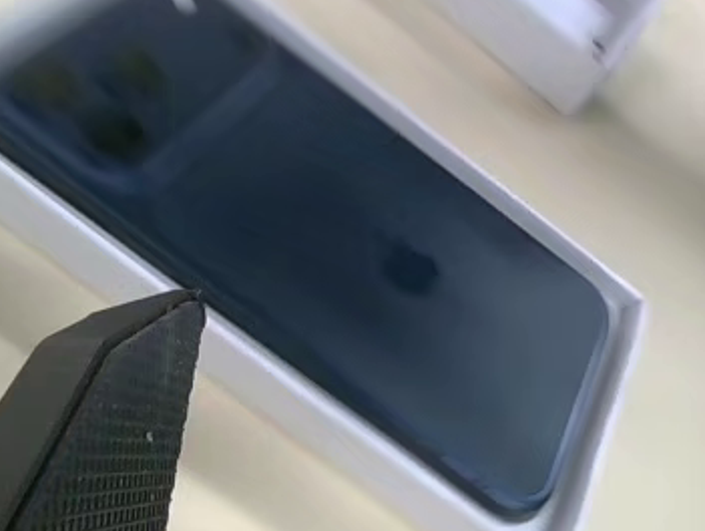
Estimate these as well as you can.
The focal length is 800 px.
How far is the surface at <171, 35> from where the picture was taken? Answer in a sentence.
In this image, the depth of the surface at <171, 35> is roughly 19.1 cm.

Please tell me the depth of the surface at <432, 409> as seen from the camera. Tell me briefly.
The surface at <432, 409> sits 17.2 cm from the camera.

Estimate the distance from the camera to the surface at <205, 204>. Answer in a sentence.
Measured from the camera, the surface at <205, 204> is 17.1 cm away.

